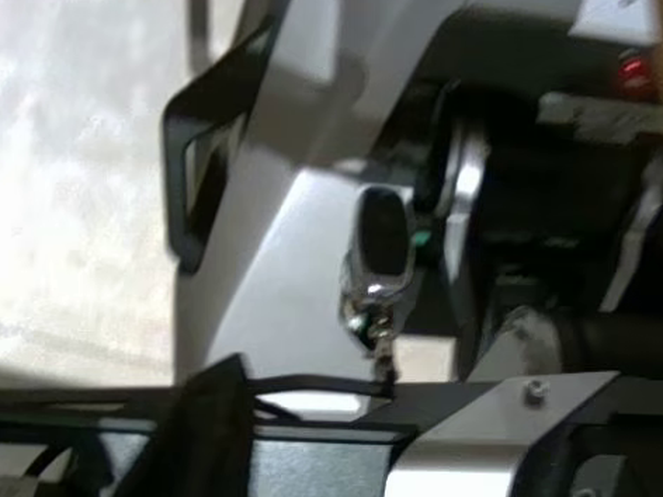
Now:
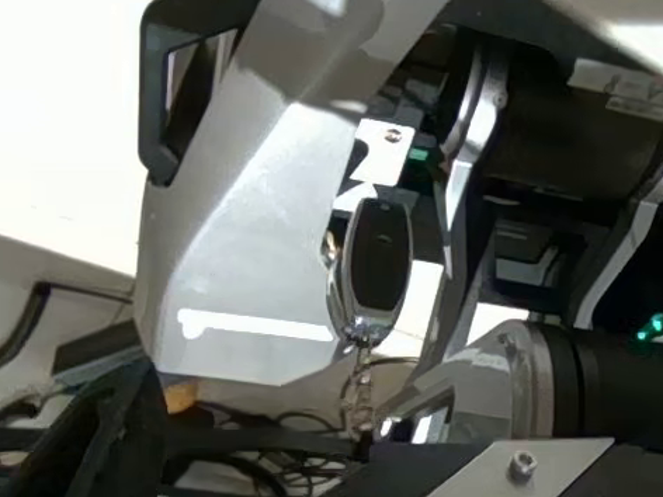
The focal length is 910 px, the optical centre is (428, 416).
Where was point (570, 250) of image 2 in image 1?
[571, 291]
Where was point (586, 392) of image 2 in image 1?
[591, 358]
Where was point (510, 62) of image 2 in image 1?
[487, 123]
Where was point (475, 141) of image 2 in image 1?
[465, 193]
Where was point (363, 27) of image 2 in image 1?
[352, 89]
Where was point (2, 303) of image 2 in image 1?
hidden
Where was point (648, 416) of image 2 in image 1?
[647, 366]
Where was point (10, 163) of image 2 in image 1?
[53, 304]
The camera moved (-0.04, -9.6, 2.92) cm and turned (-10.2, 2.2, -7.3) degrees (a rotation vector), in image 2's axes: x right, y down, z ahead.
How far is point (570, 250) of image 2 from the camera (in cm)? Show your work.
Match in image 1: (571, 291)
Lens distortion: small
Without the rotation = (571, 291) rotated by (10.2, -2.2, 7.3) degrees = (566, 140)
Parallax in y = 140 − 250 = -110 px
Pixels from centre = 140 − 416 = -276 px
Depth = (focal length × move down − pixels from centre × move ahead) ÷ parallax = (910 × (-9.6) − (-276) × 2.92) ÷ (-110) = (-8736 − (-805.92)) ÷ (-110) = -7930.08 ÷ (-110) = 72.1 cm
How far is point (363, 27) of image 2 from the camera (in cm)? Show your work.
Match in image 1: (352, 89)
Lens distortion: small
Without the rotation = (352, 89) rotated by (10.2, -2.2, 7.3) degrees = (366, -120)
Parallax in y = -120 − 27 = -147 px
Pixels from centre = -120 − 416 = -536 px
Depth = (focal length × move down − pixels from centre × move ahead) ÷ parallax = (910 × (-9.6) − (-536) × 2.92) ÷ (-147) = (-8736 − (-1565.12)) ÷ (-147) = -7170.88 ÷ (-147) = 48.8 cm
